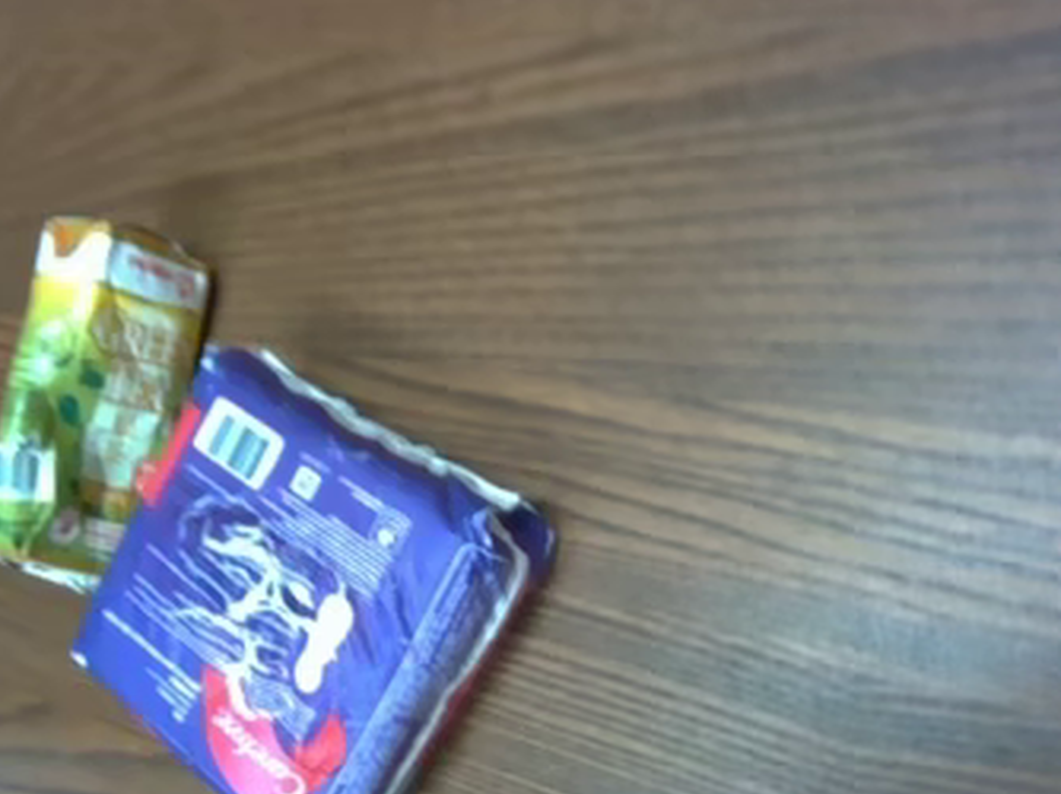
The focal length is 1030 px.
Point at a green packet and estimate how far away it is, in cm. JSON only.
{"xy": [106, 360], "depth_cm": 38.9}
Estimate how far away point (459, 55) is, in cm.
38.1
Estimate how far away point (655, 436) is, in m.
0.329
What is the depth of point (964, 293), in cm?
29.1
